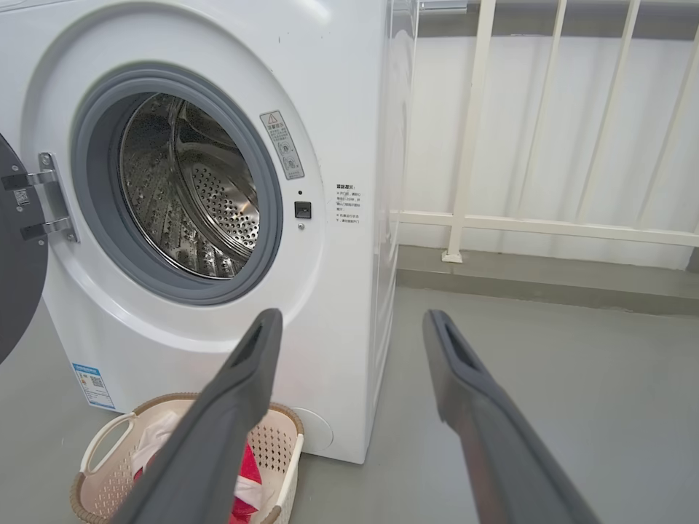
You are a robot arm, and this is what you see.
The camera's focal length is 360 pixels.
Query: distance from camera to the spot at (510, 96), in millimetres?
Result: 1281 millimetres or so.
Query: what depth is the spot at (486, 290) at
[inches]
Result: Looks like 50.8 inches.
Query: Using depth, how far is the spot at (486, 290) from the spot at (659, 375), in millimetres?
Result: They're about 537 millimetres apart.
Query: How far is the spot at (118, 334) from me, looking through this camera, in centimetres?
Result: About 61.6 centimetres.
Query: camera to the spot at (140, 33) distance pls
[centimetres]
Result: I'd say 44.0 centimetres.
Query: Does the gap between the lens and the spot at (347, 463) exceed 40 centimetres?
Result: Yep
